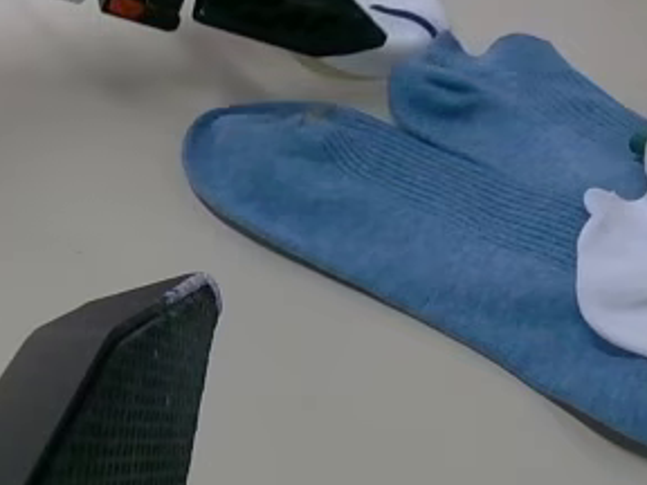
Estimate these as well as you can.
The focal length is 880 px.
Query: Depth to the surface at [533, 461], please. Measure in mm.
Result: Depth: 218 mm.
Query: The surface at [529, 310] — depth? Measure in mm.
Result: 251 mm, roughly.
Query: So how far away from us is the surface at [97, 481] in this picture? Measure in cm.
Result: Somewhere near 7.1 cm.
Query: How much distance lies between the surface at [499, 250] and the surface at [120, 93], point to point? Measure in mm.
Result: My estimate is 163 mm.
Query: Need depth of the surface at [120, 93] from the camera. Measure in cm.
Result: It's 34.6 cm away.
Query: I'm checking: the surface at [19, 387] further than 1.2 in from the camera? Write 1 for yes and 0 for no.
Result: 1
